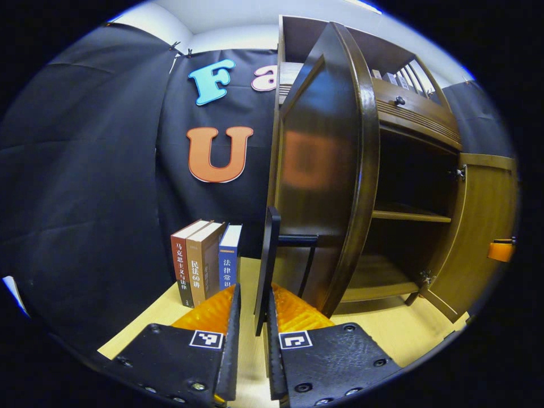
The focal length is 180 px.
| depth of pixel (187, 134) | 695 millimetres |
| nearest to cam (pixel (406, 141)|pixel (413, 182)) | Pixel (406, 141) |
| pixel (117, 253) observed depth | 484 millimetres |
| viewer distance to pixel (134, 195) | 557 millimetres |
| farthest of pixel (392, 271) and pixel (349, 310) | Pixel (392, 271) |
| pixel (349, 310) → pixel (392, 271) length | 240 millimetres |
